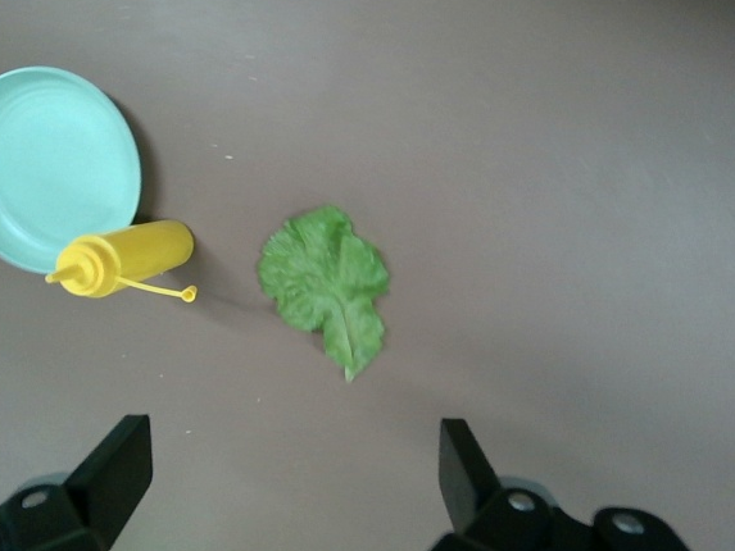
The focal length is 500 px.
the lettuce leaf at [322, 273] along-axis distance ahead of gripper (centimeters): 31
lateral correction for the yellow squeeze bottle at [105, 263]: left
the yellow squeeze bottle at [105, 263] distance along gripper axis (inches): 8
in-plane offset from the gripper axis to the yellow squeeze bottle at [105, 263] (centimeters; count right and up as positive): (-15, 3)
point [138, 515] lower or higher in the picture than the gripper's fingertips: lower
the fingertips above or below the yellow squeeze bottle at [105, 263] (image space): below
